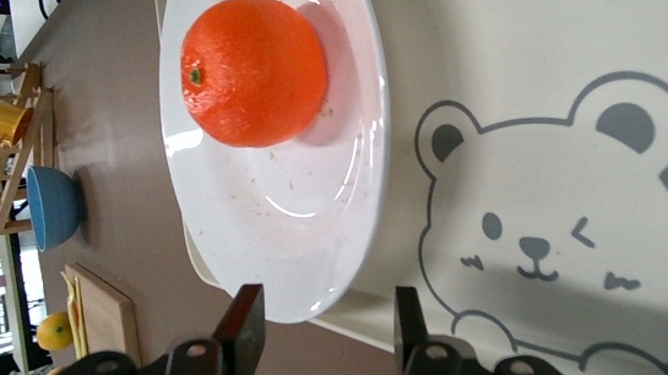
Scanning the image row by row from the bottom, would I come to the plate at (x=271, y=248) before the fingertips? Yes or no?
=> no
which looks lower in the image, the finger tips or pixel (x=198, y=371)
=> pixel (x=198, y=371)
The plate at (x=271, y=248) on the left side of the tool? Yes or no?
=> yes
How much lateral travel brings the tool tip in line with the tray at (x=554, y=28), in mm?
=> right: 77
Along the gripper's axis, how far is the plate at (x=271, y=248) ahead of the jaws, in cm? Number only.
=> 11.6
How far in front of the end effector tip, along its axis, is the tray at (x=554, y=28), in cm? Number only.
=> 0.9
